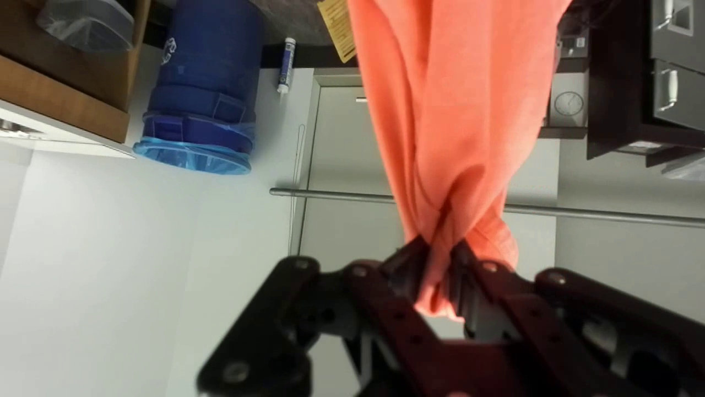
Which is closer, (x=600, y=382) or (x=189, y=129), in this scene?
(x=600, y=382)

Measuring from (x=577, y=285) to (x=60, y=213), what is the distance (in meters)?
2.643

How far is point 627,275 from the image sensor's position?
176.8 centimetres

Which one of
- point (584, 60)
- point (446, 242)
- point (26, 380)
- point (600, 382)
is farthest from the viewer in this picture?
point (26, 380)

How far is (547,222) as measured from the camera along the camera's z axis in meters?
1.825

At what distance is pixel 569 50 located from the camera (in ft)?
5.816

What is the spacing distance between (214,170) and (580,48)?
1.885 meters

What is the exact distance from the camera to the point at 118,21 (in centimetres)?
189.0

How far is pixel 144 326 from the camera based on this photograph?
2.201m

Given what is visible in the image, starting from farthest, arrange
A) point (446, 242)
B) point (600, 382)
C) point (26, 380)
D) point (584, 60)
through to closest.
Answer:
point (26, 380) > point (584, 60) > point (446, 242) > point (600, 382)

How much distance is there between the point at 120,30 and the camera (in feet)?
6.222

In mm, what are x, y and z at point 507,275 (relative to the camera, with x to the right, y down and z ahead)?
(47, 23, 123)

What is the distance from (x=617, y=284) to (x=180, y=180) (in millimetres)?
2295

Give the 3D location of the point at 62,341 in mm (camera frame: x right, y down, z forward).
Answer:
(-1501, 734, 2084)

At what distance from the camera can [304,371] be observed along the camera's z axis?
0.288ft

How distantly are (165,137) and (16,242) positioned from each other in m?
1.018

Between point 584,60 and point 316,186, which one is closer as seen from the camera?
point 584,60

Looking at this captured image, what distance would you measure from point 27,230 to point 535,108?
2.685 m

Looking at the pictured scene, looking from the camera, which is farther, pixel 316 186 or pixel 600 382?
pixel 316 186

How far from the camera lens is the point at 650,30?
134.2 cm

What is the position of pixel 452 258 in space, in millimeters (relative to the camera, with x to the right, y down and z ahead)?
(35, 21, 144)

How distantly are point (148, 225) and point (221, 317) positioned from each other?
0.661 meters

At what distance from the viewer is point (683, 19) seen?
1.344m
